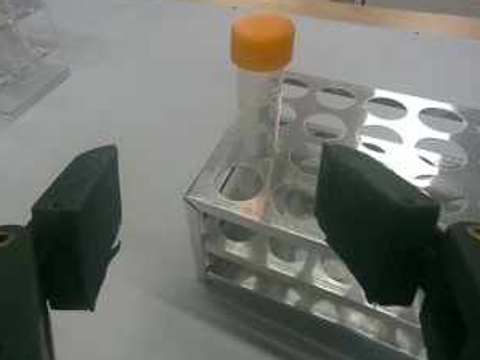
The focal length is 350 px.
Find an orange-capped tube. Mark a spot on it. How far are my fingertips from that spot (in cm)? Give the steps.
Where the fingertips would meet: pixel (221, 193), depth ≈ 11.2 cm
Orange-capped tube: pixel (264, 32), depth ≈ 11.1 cm
Ahead = object depth - fingertip depth = 11.1 - 11.2 = -0.1 cm
Right of the fingertips ≈ 1.4 cm
Down from the fingertips ≈ -5.1 cm
Straight-line distance = √(ahead² + right² + down²) = √((-0.1)² + 1.4² + (-5.1)²) = 5.3 cm
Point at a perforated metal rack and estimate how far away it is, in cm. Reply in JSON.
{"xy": [458, 148], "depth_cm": 14.4}
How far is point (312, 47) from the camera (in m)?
0.348
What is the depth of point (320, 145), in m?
0.152
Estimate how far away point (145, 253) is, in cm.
20.6
